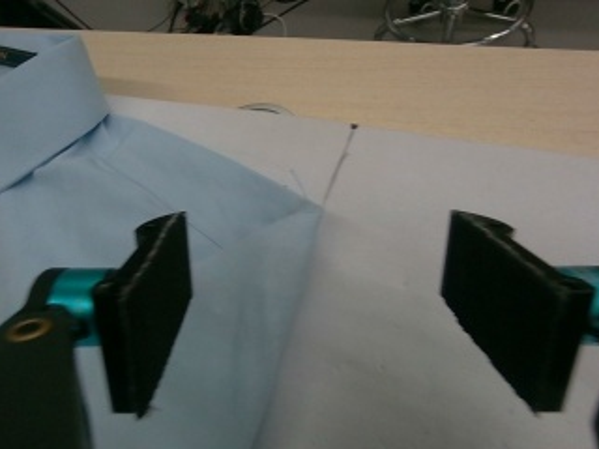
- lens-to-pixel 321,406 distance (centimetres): 12
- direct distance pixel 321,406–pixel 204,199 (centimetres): 9
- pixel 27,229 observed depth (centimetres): 17
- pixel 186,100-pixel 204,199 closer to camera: pixel 204,199
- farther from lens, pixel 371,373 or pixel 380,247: pixel 380,247
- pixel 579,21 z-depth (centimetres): 106
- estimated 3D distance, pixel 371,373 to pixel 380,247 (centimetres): 4
